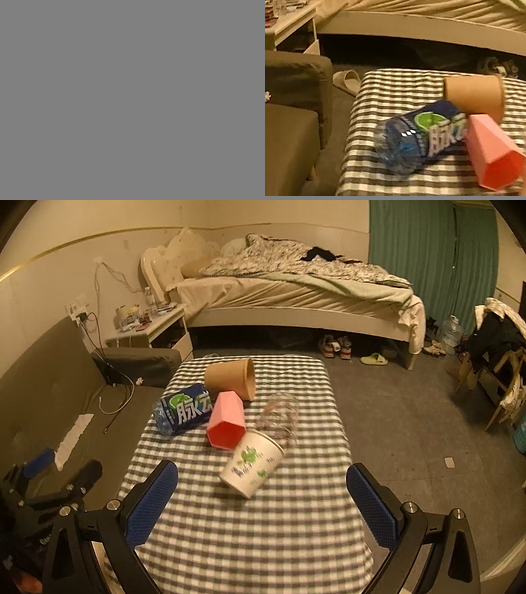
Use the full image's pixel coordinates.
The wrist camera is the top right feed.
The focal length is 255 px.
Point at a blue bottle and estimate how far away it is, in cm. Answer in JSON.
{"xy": [419, 138], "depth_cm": 28.9}
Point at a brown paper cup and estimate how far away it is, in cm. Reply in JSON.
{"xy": [475, 96], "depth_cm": 34.7}
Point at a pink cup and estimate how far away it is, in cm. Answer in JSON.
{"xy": [493, 156], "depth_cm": 27.4}
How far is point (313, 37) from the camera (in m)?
1.321
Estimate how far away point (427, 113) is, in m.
0.315
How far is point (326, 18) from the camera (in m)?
1.335
